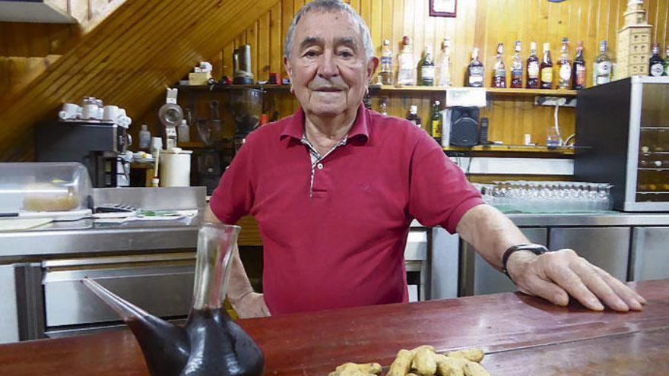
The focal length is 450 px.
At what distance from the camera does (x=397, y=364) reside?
617mm

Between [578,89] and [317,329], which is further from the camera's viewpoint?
[578,89]

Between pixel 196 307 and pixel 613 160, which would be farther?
pixel 613 160

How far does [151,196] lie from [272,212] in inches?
52.0

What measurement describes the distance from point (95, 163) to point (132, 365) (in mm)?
1913

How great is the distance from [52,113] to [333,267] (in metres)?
1.95

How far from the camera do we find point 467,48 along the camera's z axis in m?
3.63

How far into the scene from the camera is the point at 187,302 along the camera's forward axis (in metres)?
1.87

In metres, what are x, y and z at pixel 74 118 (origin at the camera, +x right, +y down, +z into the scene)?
(-1.28, -0.34, 2.22)

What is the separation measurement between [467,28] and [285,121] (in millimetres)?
2633

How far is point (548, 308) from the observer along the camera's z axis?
36.9 inches

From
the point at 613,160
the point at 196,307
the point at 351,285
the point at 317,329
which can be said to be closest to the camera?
the point at 196,307

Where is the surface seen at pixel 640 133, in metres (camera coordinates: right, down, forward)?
(2.03, -0.36, 2.98)

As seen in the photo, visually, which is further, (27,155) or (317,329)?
(27,155)

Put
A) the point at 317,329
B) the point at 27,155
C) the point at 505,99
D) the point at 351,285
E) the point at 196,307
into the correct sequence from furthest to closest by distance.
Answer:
the point at 505,99, the point at 27,155, the point at 351,285, the point at 317,329, the point at 196,307

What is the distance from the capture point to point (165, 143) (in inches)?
131

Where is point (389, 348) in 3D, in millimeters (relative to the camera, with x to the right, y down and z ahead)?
(89, 260, 728)

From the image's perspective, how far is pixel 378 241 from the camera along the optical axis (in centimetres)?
136

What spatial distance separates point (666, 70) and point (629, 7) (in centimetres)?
62

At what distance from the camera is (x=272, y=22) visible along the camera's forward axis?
352cm

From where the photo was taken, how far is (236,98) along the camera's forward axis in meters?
3.33

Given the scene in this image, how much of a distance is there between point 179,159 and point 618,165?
2861 mm

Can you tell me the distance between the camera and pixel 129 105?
10.2 ft
